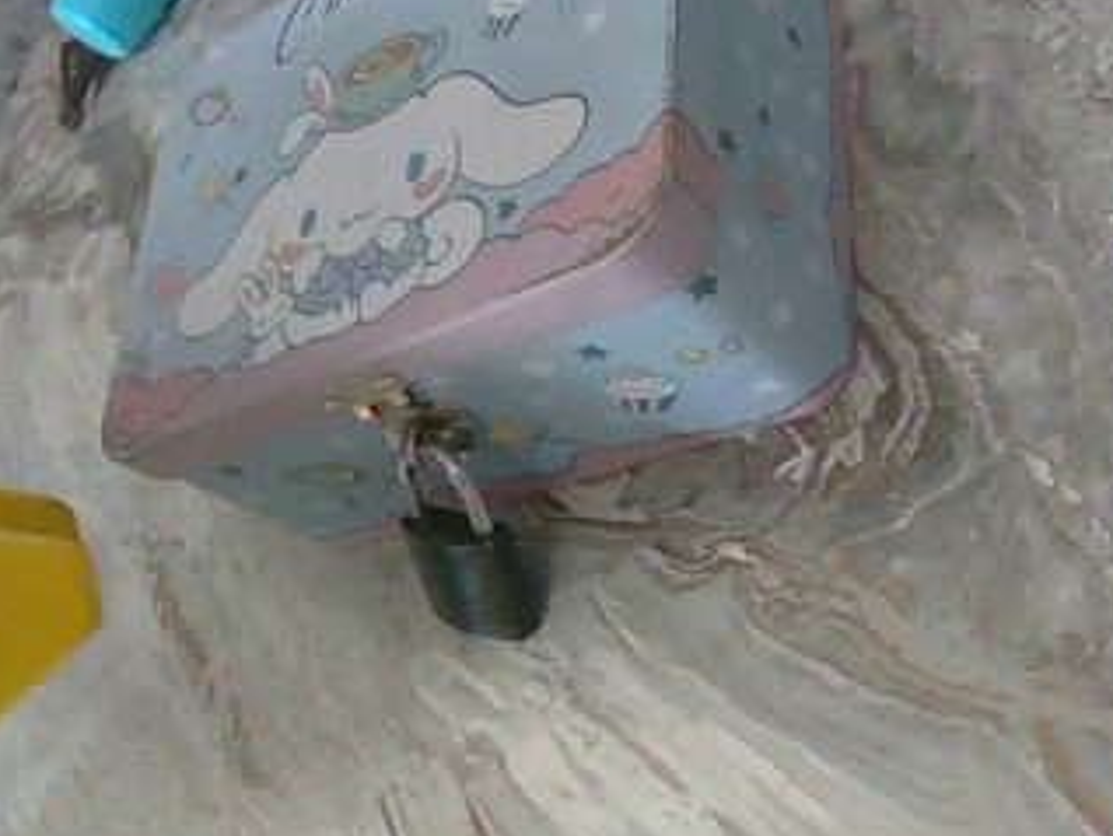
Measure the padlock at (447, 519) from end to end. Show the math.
Physical size ~ 5.2 cm
Endpoints: (409, 443), (506, 637)
Apparent size = sqrt((506 - 409)**2 + (637 - 443)**2) = 217 px
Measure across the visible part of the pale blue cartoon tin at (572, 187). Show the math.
Physical size ~ 19.6 cm
Endpoints: (151, 470), (834, 12)
Apparent size = sqrt((834 - 151)**2 + (470 - 12)**2) = 822 px
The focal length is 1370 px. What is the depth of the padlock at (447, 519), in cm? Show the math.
Distance = focal length * physical size / apparent size = 1370 * 5.2 / 217 = 32.8 cm
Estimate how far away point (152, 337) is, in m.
0.35
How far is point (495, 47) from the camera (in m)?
0.29
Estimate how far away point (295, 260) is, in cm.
31.4
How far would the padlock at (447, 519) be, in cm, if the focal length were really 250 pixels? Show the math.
Distance = focal length * physical size / apparent size = 250 * 5.2 / 217 = 6.0 cm
